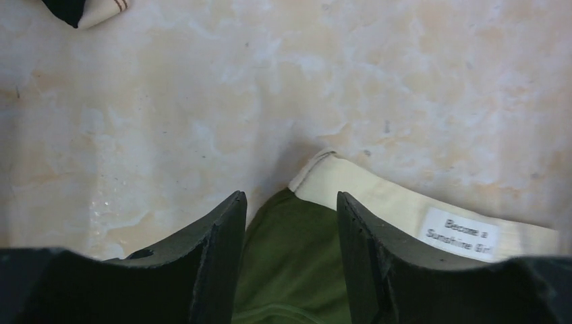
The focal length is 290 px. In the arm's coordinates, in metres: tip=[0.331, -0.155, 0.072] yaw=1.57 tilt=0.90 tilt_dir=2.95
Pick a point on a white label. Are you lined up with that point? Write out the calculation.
White label: at (459, 235)
Where the gripper would land if lowered straight down: (271, 190)
Error right in the picture ≈ 0.141 m
Error up in the picture ≈ -0.036 m
Picture right, in the arm's axes = (cos(yaw), sin(yaw)) = (cos(1.57), sin(1.57)) = (0.001, 1.000)
Picture up, in the arm's axes = (-sin(yaw), cos(yaw)) = (-1.000, 0.001)
Move = error right * picture right + error up * picture up = 0.141 * (0.001, 1.000) + (-0.036) * (-1.000, 0.001) = (0.036, 0.141) m
New position = tip + move = (0.331, -0.155) + (0.036, 0.141) = (0.367, -0.014) m
Distance to move = sqrt(0.036^2 + 0.141^2) = 0.146 m
Lined up (within 0.02 m)? 0.146 >= 0.02, so no
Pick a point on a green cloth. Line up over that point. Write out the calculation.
Green cloth: at (291, 289)
Where the gripper would land if lowered straight down: (271, 190)
Error right in the picture ≈ 0.014 m
Error up in the picture ≈ -0.071 m
Picture right, in the arm's axes = (cos(yaw), sin(yaw)) = (cos(1.57), sin(1.57)) = (0.001, 1.000)
Picture up, in the arm's axes = (-sin(yaw), cos(yaw)) = (-1.000, 0.001)
Move = error right * picture right + error up * picture up = 0.014 * (0.001, 1.000) + (-0.071) * (-1.000, 0.001) = (0.071, 0.014) m
New position = tip + move = (0.331, -0.155) + (0.071, 0.014) = (0.402, -0.141) m
Distance to move = sqrt(0.071^2 + 0.014^2) = 0.072 m
Already lined up (within 0.02 m)? 0.072 >= 0.02, so no
